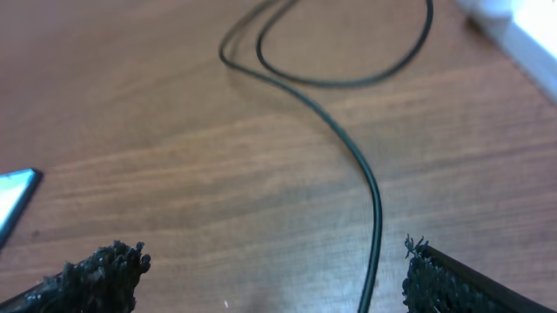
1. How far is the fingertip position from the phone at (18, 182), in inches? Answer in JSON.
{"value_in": 13}
